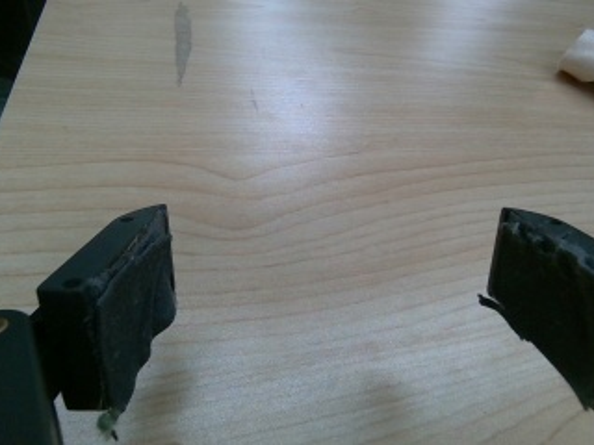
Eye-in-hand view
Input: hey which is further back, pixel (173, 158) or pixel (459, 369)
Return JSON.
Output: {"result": "pixel (173, 158)"}
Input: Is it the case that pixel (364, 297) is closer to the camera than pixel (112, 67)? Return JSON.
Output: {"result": true}
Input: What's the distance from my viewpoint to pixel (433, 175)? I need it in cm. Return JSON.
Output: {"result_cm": 17.9}
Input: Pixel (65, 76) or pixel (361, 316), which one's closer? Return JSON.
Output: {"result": "pixel (361, 316)"}
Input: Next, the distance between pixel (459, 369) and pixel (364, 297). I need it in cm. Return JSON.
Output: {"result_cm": 3.5}
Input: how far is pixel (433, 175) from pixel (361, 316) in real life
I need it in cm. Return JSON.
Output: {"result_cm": 8.2}
